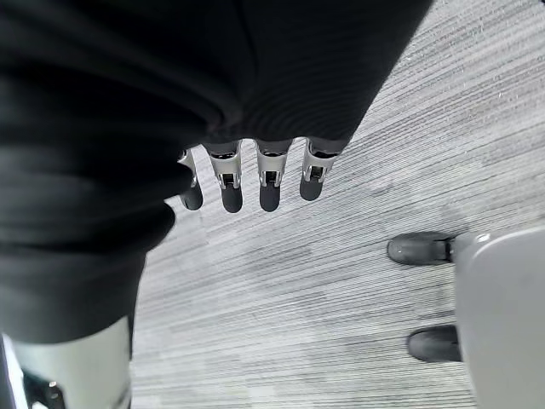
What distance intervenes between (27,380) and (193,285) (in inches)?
28.38

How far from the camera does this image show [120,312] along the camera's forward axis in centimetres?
6.6

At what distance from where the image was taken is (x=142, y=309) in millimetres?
856

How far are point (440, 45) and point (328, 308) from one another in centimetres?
55.9

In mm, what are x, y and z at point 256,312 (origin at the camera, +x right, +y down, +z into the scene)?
(-8, 236, 670)

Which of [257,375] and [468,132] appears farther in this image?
[257,375]

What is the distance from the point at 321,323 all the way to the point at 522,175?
1.520ft

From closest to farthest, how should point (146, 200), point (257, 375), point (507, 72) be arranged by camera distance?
1. point (146, 200)
2. point (507, 72)
3. point (257, 375)

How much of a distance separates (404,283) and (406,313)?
0.202 feet

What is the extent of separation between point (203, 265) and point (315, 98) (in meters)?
0.700

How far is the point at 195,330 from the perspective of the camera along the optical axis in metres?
0.763

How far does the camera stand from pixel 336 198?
573 mm

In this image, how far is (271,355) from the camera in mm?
660

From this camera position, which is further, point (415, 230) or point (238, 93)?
point (415, 230)

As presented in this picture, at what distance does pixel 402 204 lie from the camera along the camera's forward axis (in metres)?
0.532

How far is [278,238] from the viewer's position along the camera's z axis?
63.1cm

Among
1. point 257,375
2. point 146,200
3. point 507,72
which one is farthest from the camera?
point 257,375

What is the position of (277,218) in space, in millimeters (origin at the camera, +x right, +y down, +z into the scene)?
(41, 2, 627)

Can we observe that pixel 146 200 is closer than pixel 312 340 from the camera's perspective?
Yes

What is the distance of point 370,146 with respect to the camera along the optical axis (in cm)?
54.9

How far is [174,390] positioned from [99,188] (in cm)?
96.9

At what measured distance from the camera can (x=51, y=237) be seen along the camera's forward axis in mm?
52

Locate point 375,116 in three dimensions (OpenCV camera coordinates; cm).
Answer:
(23.3, -20.4, 54.2)
